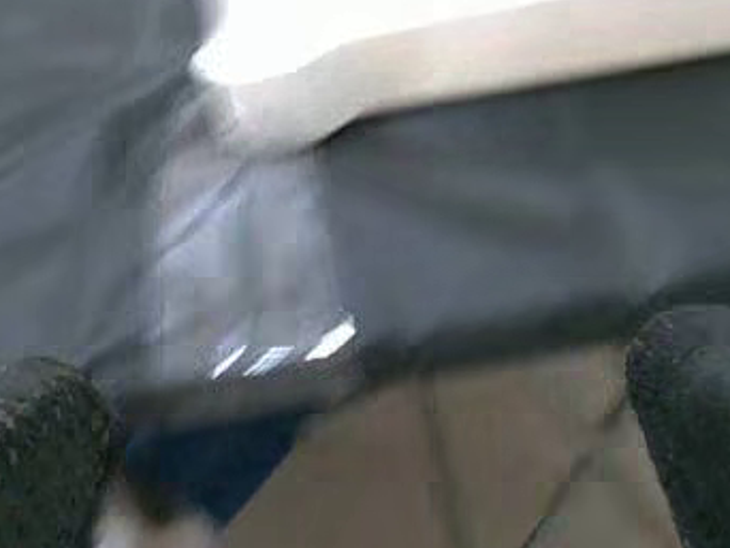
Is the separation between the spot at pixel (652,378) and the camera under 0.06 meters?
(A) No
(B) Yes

(A)

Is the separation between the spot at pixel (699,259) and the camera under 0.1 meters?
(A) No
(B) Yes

(A)

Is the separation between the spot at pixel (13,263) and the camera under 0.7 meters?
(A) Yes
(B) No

(A)

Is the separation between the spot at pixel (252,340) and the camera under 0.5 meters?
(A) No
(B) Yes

(B)

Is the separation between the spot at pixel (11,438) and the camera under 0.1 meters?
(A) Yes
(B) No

(A)

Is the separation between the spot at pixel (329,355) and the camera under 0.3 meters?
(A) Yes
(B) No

(A)

